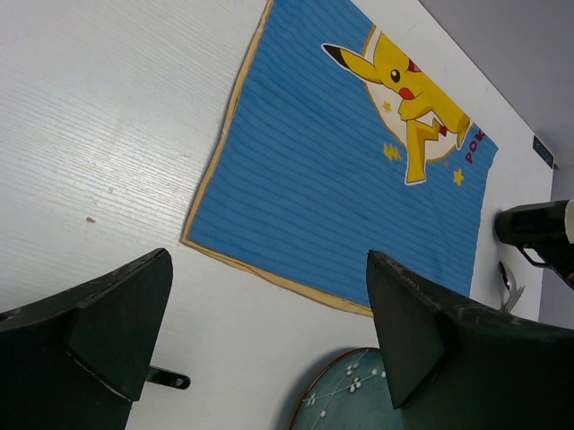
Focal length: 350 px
**Question:** Guess how far the surface at (524, 231) is from the lens. In cm, please. Just the number.
**Answer:** 59.7

**Question:** Estimate the distance from the camera to the surface at (212, 75). In cm, please. Just the number.
**Answer:** 35.6

**Question:** Tell me the distance from the viewpoint to the surface at (197, 134). In cm, please. Just the number.
**Answer:** 34.5

**Question:** If I'm looking through this camera, how far away is the surface at (116, 170)? In cm, please. Just the number.
**Answer:** 30.4

